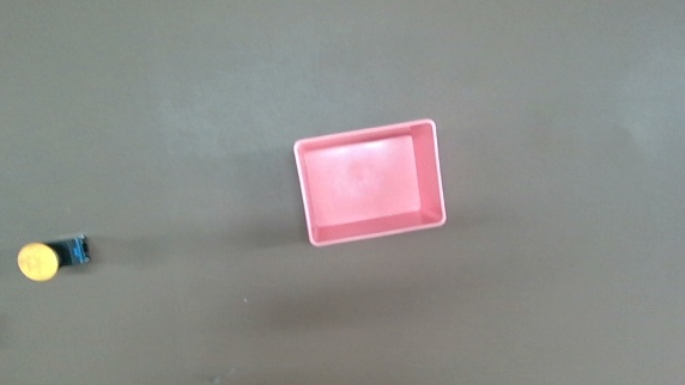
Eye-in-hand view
What's the yellow button's width? Answer in a sentence.
The real-world width of the yellow button is close to 0.038 m.
Estimate the distance between the camera and the yellow button. Answer in a sentence.
Seen from the camera, the yellow button lies at a depth of 0.465 m.
